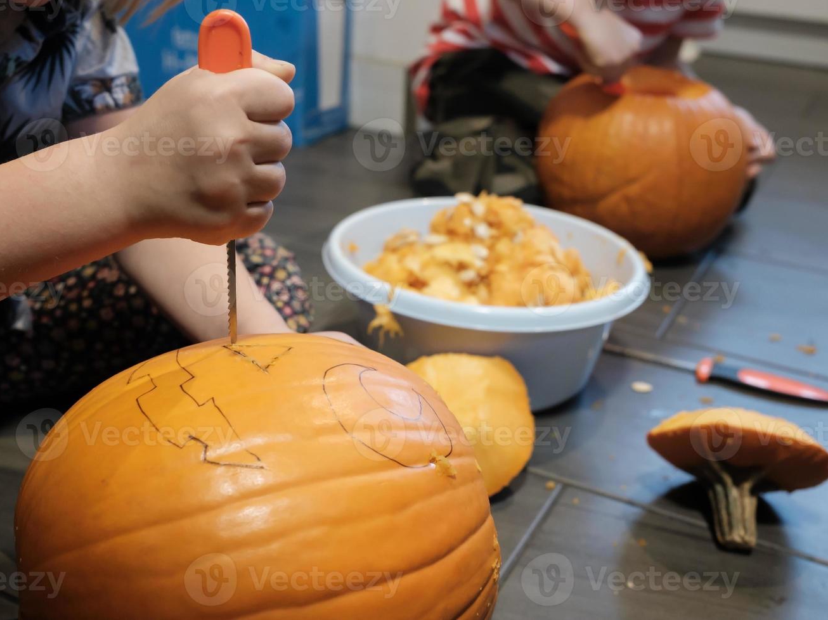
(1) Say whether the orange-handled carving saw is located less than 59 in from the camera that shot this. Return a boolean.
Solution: True
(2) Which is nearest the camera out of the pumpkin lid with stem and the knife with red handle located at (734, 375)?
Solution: pumpkin lid with stem
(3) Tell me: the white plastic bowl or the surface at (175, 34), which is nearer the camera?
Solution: white plastic bowl
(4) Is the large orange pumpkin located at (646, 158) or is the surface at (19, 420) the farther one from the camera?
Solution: large orange pumpkin located at (646, 158)
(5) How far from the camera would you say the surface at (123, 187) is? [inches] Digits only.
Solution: 31.1
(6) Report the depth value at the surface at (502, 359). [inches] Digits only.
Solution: 43.5
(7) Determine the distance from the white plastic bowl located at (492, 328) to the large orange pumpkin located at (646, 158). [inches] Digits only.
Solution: 18.0
